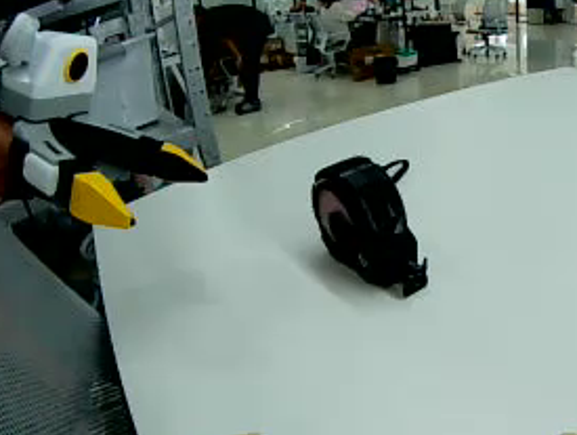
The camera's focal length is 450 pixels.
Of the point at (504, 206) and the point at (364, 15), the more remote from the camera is the point at (364, 15).
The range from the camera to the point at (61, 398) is 26 centimeters.
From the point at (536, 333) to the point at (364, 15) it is 532 centimeters.
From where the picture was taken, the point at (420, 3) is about 521 centimeters away.
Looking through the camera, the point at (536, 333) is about 24 centimeters away.
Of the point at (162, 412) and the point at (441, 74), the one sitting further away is the point at (441, 74).
